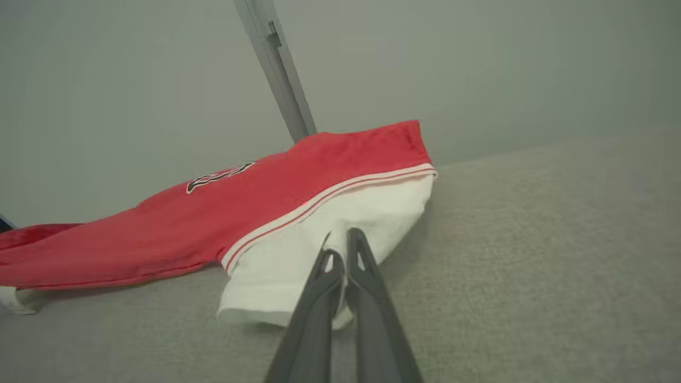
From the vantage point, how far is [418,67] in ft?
1.356

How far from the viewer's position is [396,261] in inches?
7.56

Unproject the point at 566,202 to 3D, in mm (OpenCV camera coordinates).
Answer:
(174, -7, 197)

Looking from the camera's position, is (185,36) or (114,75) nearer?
(185,36)

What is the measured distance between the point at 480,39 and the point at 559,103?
0.176 metres

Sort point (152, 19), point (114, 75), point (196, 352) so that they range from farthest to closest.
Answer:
1. point (114, 75)
2. point (152, 19)
3. point (196, 352)

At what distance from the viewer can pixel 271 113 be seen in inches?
19.69

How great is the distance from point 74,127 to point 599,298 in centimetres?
87.2

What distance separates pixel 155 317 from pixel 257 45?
1.397 feet

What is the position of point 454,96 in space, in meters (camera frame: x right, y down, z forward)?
(0.190, -0.192, 0.432)

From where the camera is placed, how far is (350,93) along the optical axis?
0.450 meters

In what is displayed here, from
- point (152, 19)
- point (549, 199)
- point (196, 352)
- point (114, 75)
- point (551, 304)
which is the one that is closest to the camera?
point (551, 304)

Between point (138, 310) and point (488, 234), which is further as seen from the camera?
point (138, 310)

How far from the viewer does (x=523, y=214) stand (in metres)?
0.199

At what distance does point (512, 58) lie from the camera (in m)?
0.388

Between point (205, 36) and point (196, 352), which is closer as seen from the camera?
point (196, 352)

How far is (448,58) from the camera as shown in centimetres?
40.0

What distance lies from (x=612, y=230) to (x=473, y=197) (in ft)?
0.303

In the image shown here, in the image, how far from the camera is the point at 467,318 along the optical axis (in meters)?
0.142

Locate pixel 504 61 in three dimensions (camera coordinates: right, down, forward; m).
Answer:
(0.251, -0.230, 0.393)

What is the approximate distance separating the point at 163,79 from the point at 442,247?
22.29 inches

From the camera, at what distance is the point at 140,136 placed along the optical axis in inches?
22.00

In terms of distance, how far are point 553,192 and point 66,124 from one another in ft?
2.864
